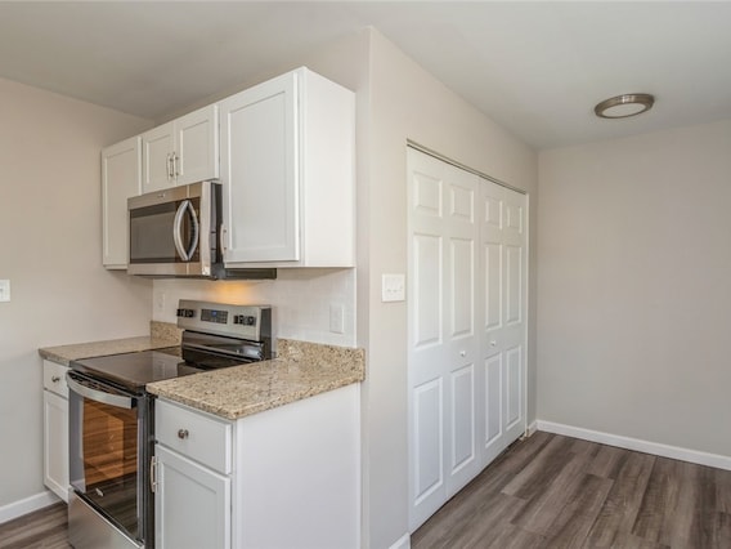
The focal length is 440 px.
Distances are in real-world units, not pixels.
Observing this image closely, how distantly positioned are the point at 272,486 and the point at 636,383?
283 centimetres

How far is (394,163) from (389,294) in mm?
594

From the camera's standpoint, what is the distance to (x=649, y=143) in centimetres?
308

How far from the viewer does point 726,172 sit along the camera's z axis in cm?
280

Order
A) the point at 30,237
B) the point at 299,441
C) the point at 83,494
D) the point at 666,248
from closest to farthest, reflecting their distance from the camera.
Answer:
the point at 299,441
the point at 83,494
the point at 30,237
the point at 666,248

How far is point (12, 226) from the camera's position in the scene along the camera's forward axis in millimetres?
2431

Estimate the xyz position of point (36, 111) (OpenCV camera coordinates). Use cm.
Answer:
(-183, -91, 251)

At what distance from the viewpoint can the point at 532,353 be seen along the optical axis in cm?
353

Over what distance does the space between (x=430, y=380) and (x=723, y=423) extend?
2146 mm

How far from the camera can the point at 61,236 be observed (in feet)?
8.59

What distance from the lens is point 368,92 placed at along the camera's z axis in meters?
1.84

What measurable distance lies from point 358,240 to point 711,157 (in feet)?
8.58

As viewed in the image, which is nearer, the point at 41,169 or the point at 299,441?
the point at 299,441

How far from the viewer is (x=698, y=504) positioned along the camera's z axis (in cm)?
243

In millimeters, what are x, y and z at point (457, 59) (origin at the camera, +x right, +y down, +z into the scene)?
(439, -1018, 2071)

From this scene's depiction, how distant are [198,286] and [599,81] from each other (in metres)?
2.53

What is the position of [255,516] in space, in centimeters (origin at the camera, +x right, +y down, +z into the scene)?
(-36, 80, 147)

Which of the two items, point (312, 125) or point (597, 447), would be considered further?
point (597, 447)

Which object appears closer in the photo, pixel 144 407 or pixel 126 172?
pixel 144 407

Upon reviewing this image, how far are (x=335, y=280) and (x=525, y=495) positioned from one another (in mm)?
1772

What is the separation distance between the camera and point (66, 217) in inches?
104

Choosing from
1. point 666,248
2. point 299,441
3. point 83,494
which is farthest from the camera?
point 666,248

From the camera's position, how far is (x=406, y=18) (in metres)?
1.75
